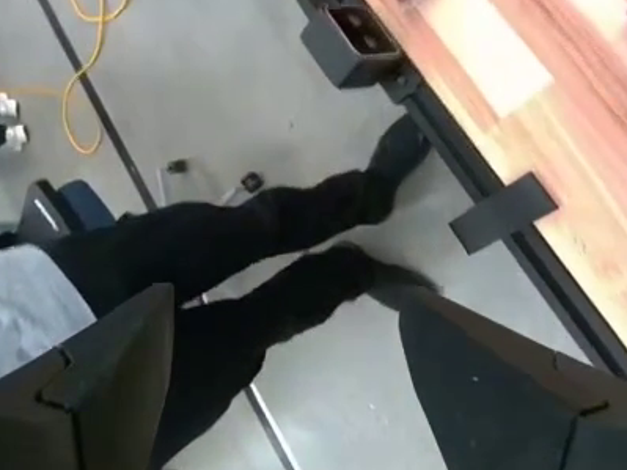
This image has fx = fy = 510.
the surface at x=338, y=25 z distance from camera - 30 centimetres
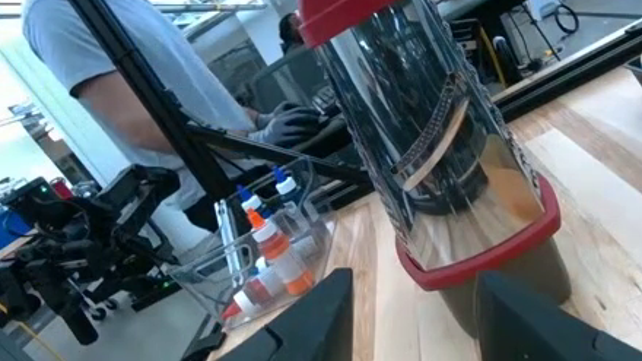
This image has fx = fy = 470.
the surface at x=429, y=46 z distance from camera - 28 centimetres
